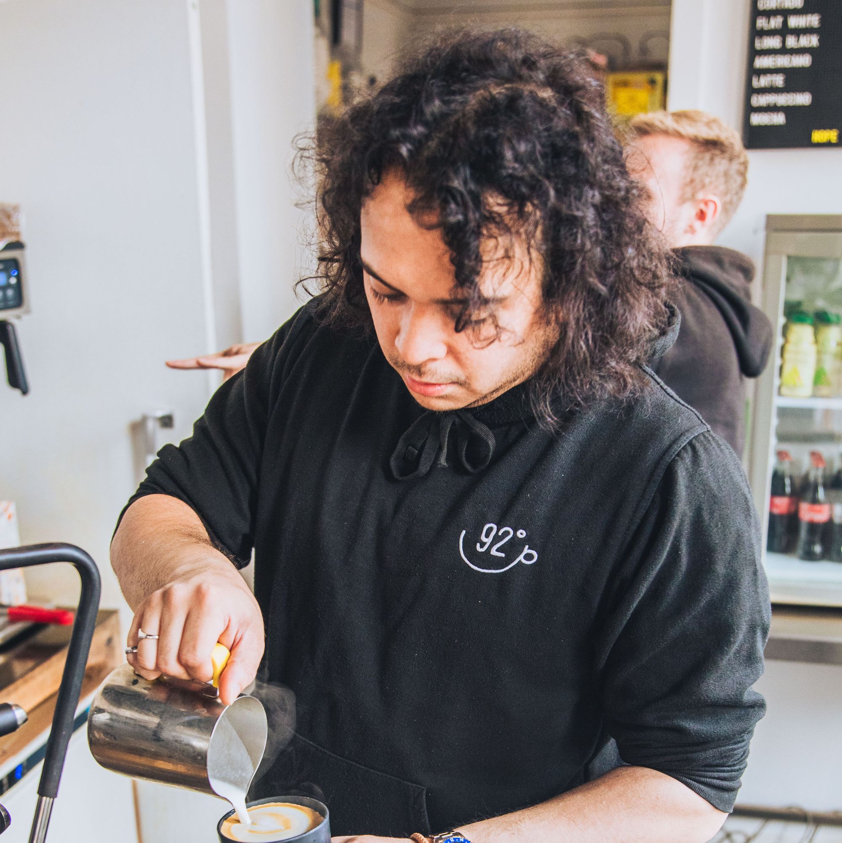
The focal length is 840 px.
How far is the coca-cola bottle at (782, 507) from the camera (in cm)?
223.6
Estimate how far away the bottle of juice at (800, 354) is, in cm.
213.7
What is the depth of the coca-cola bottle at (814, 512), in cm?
218.6
